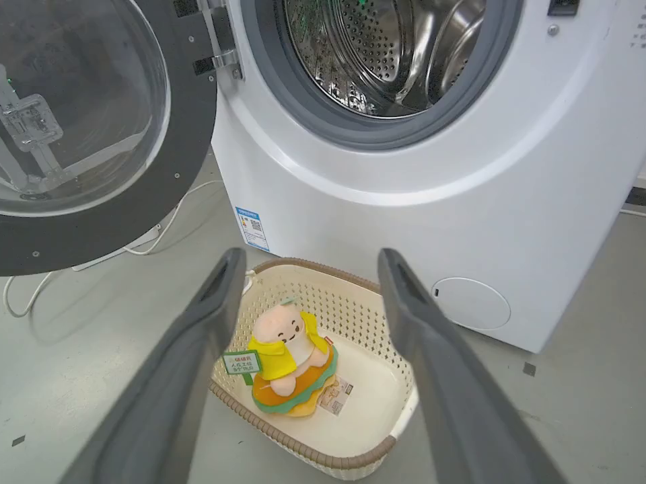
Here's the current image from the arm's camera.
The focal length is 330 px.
The distance from the camera to the washing machine near (411, 201) comes out to 467 mm.
Seen from the camera, the plush toy near (284, 363) lies at a depth of 447 mm.
Between the steel drum near (385, 48) and point (163, 399), the one lying at greater depth is the steel drum near (385, 48).
From the viewpoint of this photo, point (500, 173) is 376 mm away.
